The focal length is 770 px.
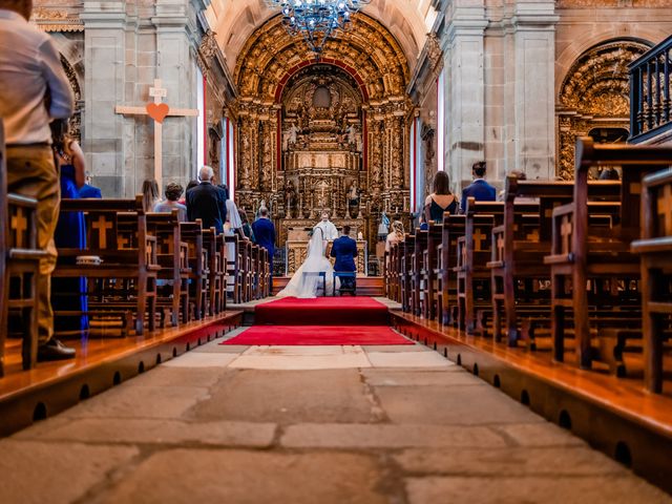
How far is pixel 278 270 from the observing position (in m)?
21.0

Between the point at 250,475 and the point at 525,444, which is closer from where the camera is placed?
the point at 250,475

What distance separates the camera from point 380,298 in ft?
44.1

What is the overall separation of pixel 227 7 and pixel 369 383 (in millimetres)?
16462

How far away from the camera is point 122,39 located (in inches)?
534

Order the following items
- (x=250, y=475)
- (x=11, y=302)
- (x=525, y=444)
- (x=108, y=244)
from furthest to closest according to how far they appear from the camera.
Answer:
1. (x=108, y=244)
2. (x=11, y=302)
3. (x=525, y=444)
4. (x=250, y=475)

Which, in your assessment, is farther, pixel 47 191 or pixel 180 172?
pixel 180 172

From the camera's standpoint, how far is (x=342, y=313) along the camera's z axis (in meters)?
9.27

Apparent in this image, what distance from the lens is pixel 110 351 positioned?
419 centimetres

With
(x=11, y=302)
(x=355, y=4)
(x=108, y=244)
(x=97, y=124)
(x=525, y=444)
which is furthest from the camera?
(x=355, y=4)

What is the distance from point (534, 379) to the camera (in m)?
3.15

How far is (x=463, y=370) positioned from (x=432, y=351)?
4.08ft

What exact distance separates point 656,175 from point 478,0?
470 inches

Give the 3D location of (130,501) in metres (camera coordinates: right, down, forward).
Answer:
(-0.51, 0.61, 1.90)

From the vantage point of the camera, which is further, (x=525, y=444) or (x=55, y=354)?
(x=55, y=354)

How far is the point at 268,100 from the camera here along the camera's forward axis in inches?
866

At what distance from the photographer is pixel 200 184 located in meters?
9.40

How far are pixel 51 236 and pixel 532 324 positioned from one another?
2.63 metres

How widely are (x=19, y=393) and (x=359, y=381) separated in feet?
6.02

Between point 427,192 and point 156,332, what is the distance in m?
13.6

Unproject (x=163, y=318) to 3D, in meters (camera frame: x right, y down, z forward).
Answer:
(-1.41, 0.54, 6.27)

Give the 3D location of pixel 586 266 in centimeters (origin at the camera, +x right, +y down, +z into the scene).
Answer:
(113, 6, 349)

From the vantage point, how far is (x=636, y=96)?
9859 millimetres
